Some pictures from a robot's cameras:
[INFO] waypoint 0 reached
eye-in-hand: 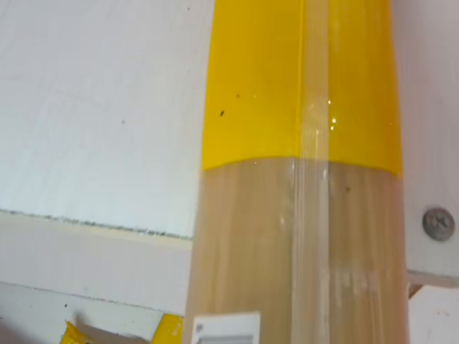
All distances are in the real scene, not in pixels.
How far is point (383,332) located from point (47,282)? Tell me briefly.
Roughly 41.9 centimeters.

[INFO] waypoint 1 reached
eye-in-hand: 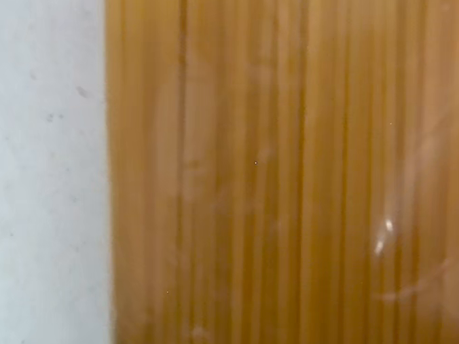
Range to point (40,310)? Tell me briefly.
12.6 centimeters, roughly.

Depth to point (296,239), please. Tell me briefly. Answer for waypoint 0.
14.7 centimeters.

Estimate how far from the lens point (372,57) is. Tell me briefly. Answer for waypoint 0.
Looks like 17.3 centimeters.

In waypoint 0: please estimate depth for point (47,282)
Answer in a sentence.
The depth is 49.3 centimeters.

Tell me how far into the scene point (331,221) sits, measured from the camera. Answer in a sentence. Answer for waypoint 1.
It's 7.3 centimeters away.

